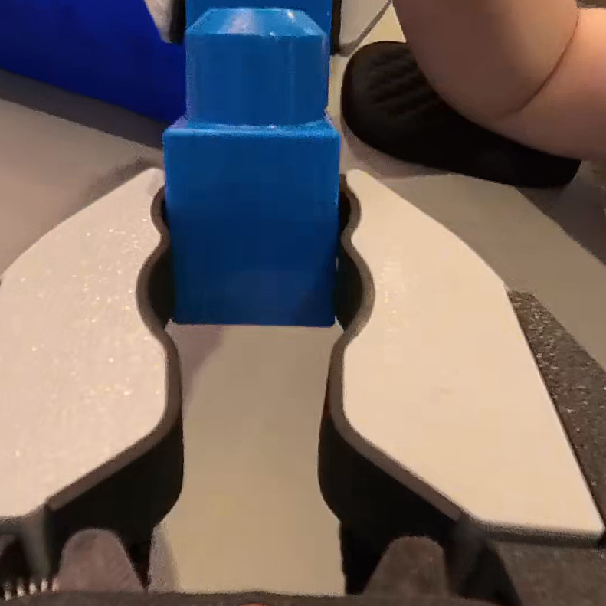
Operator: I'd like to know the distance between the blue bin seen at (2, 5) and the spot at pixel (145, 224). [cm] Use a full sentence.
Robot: The distance separating the blue bin seen at (2, 5) and the spot at pixel (145, 224) is roughly 33.2 centimetres.
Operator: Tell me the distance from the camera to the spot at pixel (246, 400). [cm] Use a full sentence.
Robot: The distance between the lens and the spot at pixel (246, 400) is 32.0 centimetres.
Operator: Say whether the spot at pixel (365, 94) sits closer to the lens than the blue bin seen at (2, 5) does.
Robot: No
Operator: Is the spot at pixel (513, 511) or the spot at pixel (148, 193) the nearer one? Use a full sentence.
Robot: When the spot at pixel (513, 511) and the spot at pixel (148, 193) are compared by distance to the camera, the closer is the spot at pixel (513, 511).
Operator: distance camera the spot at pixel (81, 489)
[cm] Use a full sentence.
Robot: The z-distance from the camera to the spot at pixel (81, 489) is 6.7 centimetres.
